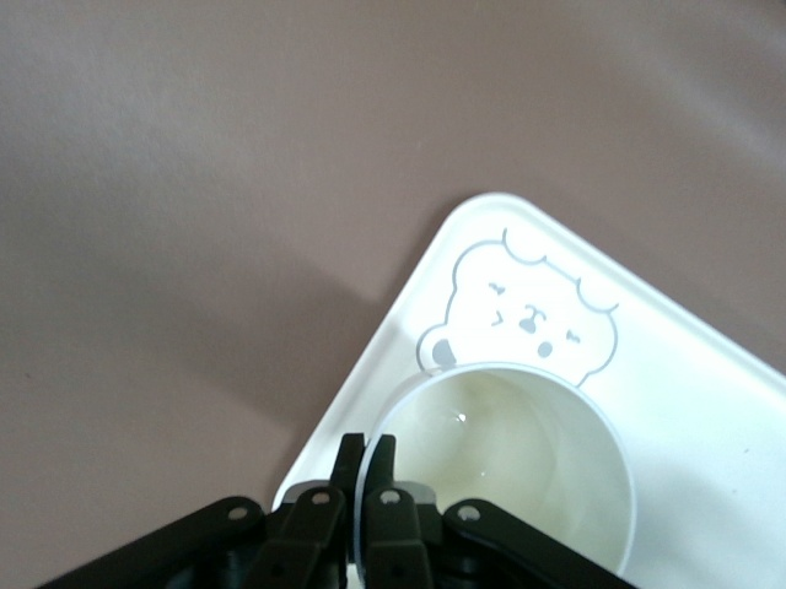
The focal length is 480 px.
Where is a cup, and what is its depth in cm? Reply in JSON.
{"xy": [504, 435], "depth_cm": 20.0}
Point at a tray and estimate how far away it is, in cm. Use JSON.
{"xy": [694, 408], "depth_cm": 26.5}
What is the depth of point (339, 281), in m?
0.245
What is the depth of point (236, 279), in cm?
24.0
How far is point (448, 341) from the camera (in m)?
0.246
